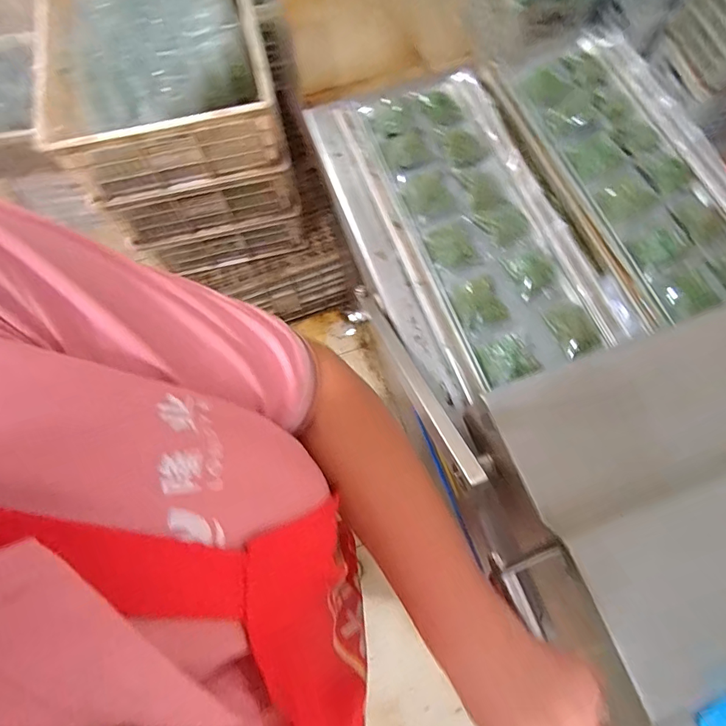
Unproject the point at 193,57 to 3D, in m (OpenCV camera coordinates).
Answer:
(-0.362, -0.653, 0.915)

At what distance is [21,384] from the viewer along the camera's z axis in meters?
0.13

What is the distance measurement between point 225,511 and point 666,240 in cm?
72.2

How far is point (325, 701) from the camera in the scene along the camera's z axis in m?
0.22

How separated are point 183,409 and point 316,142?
2.482ft

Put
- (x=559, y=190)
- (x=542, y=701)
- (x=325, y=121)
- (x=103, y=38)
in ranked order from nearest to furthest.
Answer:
(x=542, y=701) → (x=559, y=190) → (x=325, y=121) → (x=103, y=38)

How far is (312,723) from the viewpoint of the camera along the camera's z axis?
20.2 centimetres

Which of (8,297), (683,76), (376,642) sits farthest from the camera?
(683,76)

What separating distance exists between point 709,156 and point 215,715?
0.96 metres

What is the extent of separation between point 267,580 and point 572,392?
0.33m

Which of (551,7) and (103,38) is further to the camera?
(551,7)

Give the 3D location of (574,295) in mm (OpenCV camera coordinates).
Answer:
(311, -99, 631)

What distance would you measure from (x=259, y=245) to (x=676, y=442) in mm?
1083

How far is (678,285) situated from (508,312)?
10.09 inches

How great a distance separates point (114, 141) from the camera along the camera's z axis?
81.5cm

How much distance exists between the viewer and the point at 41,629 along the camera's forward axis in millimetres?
123

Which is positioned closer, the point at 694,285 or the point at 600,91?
the point at 694,285

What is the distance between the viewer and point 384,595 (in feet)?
4.13

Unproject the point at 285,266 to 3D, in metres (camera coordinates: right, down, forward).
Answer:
(-0.228, -0.285, 1.266)

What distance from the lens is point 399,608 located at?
1.23 metres

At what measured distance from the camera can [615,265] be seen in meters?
0.66

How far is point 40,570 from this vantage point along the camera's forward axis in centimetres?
12.3

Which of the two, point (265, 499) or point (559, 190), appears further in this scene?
point (559, 190)
